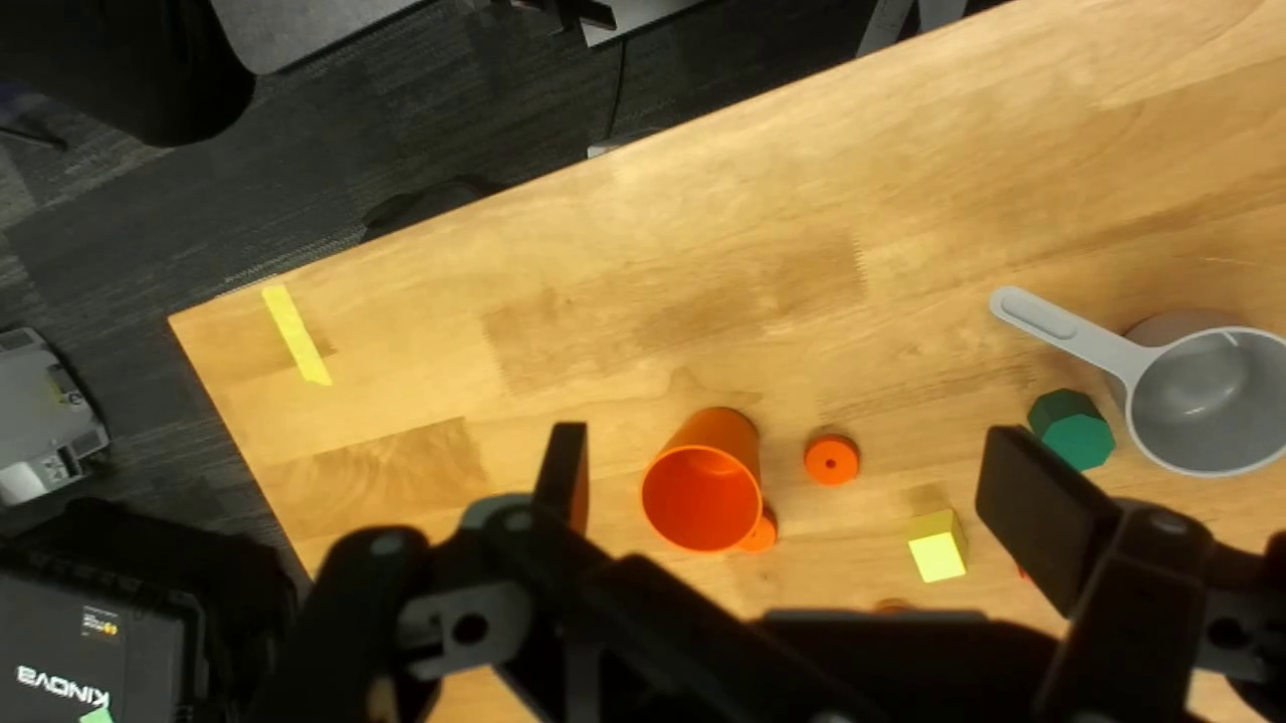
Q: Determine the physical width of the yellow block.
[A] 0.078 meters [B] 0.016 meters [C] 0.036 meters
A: C
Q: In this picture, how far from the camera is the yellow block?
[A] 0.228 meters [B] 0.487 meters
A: B
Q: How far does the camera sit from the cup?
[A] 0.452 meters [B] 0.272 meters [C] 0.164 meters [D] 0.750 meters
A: A
